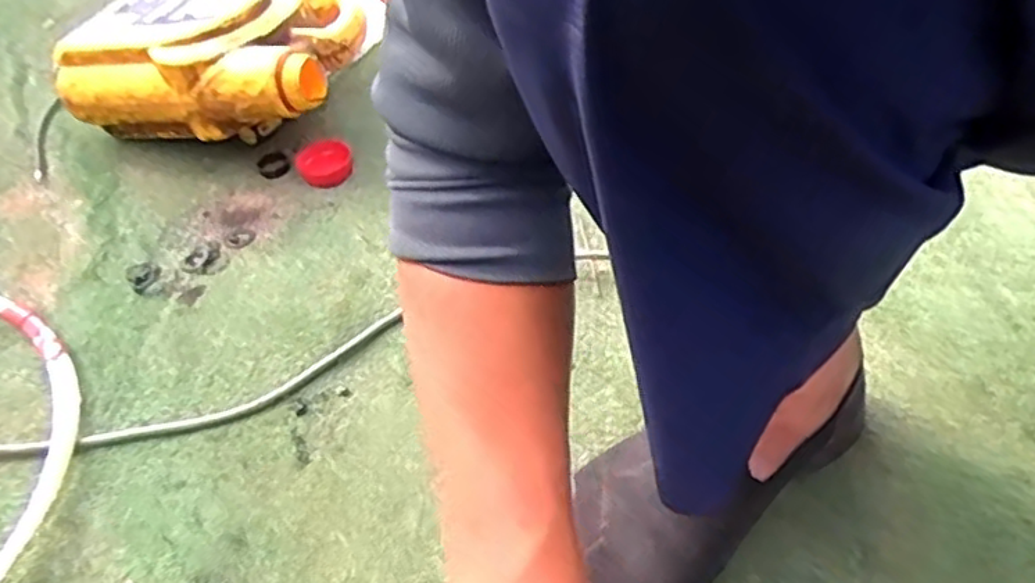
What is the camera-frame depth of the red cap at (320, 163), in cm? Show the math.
Opposite edges: (294, 163), (353, 163)
Actual span across the view ≈ 5.8 cm
Span in the image = 353 − 294 = 59 px
Focal length ≈ 800 px
Depth = focal length × actual span ÷ span in the image = 800 × 5.8 ÷ 59 = 78.6 cm
